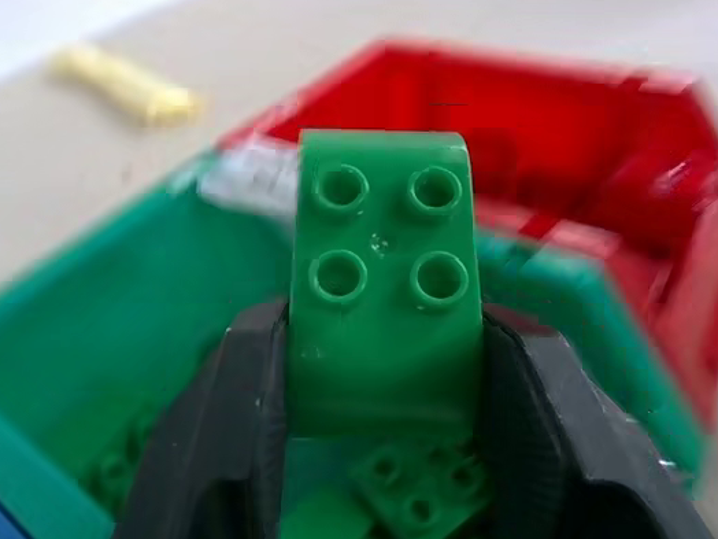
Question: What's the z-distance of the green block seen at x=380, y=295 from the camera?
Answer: 86 mm.

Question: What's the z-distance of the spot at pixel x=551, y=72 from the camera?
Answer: 232 mm.

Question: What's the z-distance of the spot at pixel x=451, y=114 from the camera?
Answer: 263 mm.

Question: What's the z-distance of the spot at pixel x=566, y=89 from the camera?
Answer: 229 mm.

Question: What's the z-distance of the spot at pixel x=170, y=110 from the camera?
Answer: 413 mm.

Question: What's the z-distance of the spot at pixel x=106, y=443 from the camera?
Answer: 155 mm.

